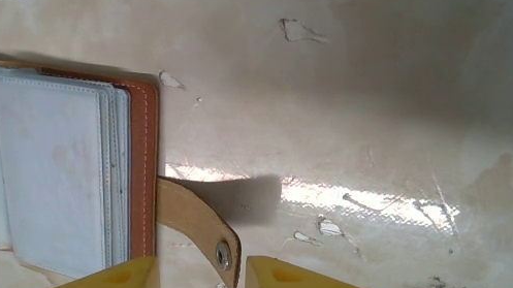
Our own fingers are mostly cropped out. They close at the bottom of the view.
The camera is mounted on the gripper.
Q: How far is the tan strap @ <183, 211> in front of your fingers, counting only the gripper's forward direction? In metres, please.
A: 0.067 metres or so.
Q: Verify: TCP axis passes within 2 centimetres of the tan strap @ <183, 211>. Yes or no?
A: No
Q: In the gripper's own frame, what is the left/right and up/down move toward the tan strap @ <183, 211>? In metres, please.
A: Move the gripper 0.007 metres to the left and 0.034 metres down.
